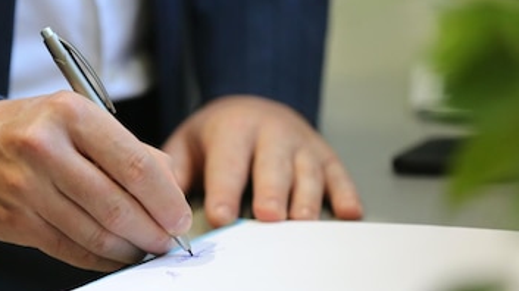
**Question:** Which is largest, the pen clip or the silver pen at pixel (86,85)?
a) the silver pen
b) the pen clip
**Answer:** a

**Question:** Please compute the straight-line distance between the pen clip at pixel (88,74) and the silver pen at pixel (86,85). Measure in metres.
**Answer:** 0.018 m.

**Question:** camera to the silver pen at pixel (86,85) distance pls
a) 1.769 m
b) 0.891 m
**Answer:** b

**Question:** Not the length, the width: how wide is the silver pen at pixel (86,85)?
a) 0.055 m
b) 0.013 m
c) 0.116 m
d) 0.026 m
**Answer:** b

